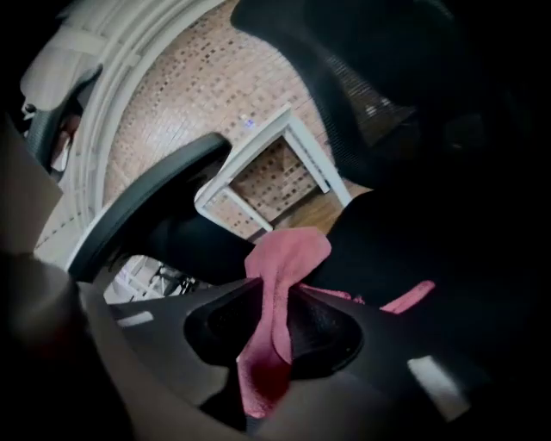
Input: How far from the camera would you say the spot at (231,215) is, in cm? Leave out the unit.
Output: 141.4
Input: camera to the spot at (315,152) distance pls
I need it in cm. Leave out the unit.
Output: 61.4
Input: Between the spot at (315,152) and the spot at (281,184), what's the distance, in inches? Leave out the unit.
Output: 26.5
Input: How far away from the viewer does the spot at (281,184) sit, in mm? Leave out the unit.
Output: 1267
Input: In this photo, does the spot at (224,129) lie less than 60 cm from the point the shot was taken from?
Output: nope
